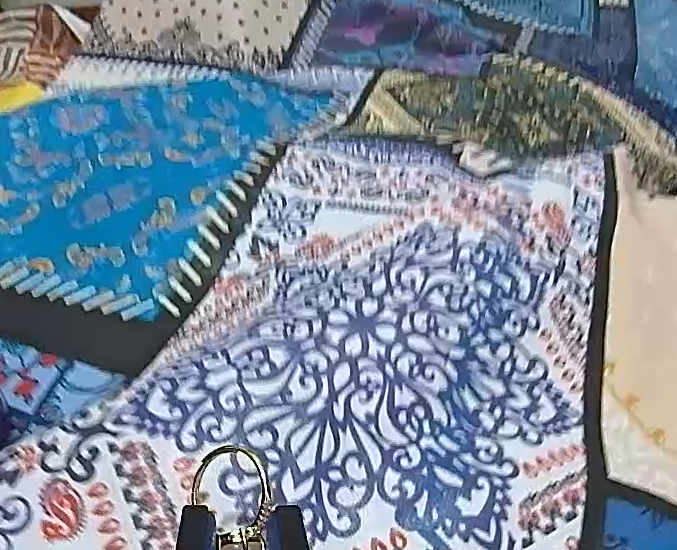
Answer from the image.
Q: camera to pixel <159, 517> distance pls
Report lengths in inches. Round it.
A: around 6 inches
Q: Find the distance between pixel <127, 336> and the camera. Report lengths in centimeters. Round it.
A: around 23 centimeters
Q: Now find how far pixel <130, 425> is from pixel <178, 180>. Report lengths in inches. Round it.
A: around 7 inches
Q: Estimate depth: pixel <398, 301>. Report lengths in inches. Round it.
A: around 7 inches
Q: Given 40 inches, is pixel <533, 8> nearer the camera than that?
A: yes
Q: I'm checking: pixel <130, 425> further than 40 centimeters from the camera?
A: no
